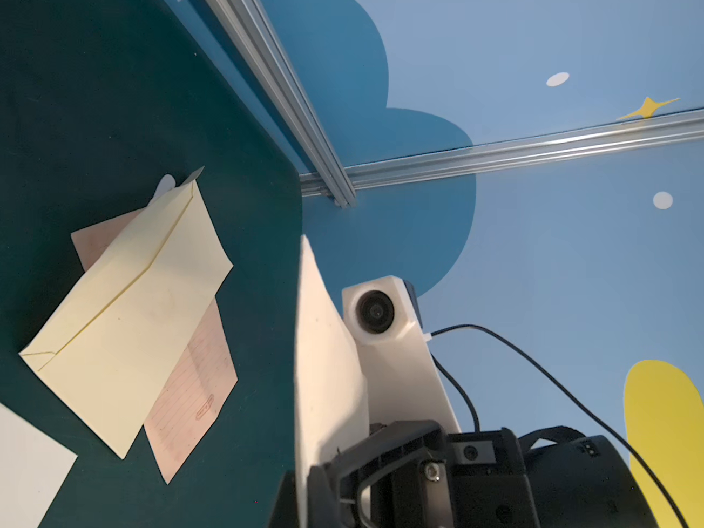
Prompt: Someone directly in front of the camera, looking back at it, wants to face the small cream envelope near (x=127, y=319). Should they turn left or right?
Response: Right

Prompt: Relative to the small cream envelope near (x=127, y=319), is steering to the right a move away from or toward it?
Response: Away from

